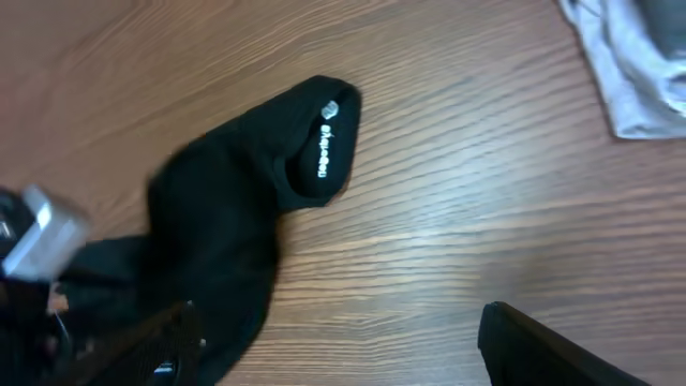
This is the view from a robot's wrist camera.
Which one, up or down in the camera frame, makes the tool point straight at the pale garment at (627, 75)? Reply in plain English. Needs to go up.
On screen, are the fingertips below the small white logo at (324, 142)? Yes.
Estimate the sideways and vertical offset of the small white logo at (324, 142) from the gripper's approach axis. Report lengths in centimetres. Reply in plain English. To center the small white logo at (324, 142) on the tool axis, the gripper moves 1.7 cm to the left and 2.6 cm down.
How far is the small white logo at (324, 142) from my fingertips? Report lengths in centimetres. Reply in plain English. Around 25.8 cm, I'd say.
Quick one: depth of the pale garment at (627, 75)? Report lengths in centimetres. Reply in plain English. Looks like 22.7 cm.
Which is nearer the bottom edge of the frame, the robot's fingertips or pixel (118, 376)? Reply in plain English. Pixel (118, 376) is nearer the bottom of the frame than the robot's fingertips.
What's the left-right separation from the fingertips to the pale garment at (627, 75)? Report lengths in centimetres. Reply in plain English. Roughly 18.8 cm to the right for the pale garment at (627, 75).
